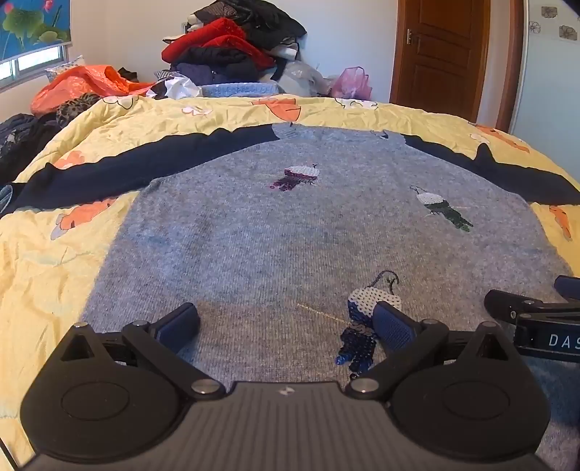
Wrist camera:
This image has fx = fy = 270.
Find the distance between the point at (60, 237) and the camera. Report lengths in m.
0.189 meters from the camera.
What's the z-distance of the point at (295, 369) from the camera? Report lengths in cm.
Around 11.9 centimeters.
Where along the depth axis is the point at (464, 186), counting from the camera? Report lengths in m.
It's about 0.268 meters away.
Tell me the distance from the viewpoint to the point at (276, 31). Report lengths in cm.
143.1 centimeters or so.
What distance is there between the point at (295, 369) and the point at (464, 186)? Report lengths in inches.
Estimated: 11.3 inches.
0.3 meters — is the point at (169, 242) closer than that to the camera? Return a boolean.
true
